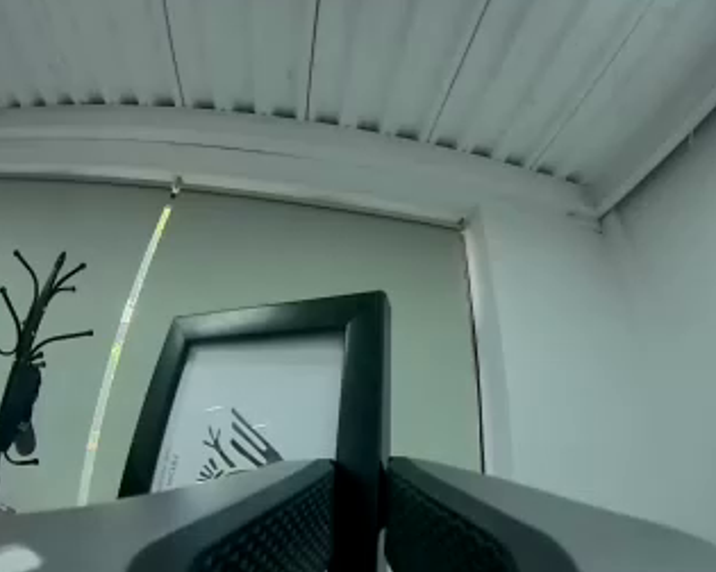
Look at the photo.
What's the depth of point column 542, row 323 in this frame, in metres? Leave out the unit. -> 1.57
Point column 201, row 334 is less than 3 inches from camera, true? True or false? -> False
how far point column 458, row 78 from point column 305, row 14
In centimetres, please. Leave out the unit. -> 76
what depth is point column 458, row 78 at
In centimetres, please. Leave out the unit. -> 148
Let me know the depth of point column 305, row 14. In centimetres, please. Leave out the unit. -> 125
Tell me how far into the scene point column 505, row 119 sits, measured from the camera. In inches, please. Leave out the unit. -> 65
